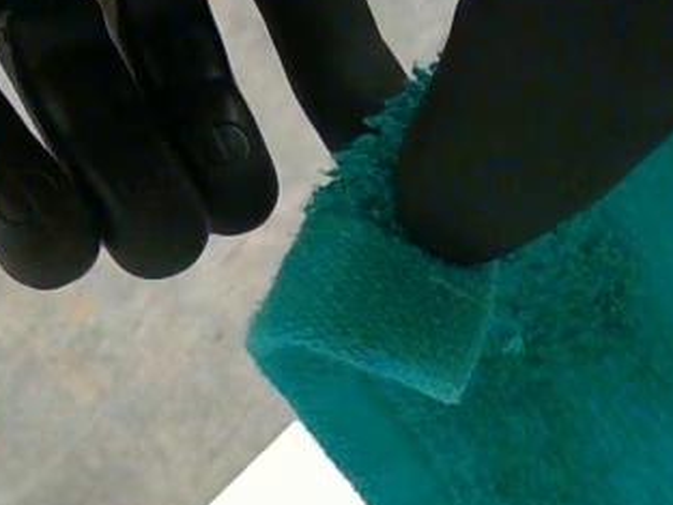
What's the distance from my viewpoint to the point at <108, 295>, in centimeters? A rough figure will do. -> 63 centimeters.
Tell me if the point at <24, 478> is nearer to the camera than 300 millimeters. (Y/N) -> N.
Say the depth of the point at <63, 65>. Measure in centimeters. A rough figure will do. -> 12 centimeters.
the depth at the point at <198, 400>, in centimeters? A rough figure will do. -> 67 centimeters.
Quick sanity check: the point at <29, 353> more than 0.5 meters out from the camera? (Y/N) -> Y.
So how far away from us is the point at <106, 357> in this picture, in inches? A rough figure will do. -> 25 inches.
